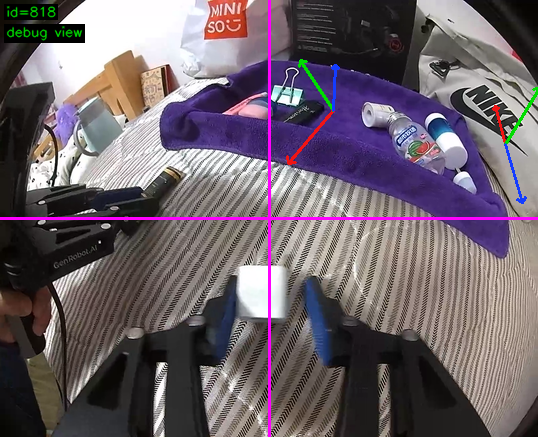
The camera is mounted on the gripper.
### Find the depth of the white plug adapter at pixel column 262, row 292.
~10.3 centimetres

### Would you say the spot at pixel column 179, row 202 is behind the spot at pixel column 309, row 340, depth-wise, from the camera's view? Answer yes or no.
yes

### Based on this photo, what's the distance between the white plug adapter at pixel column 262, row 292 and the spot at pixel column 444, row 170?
~22.3 centimetres

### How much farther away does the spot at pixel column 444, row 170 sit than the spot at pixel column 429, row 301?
~5.2 centimetres

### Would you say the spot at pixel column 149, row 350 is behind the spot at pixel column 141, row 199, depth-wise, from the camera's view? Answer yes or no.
no

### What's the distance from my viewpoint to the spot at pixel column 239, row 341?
~11.0 centimetres

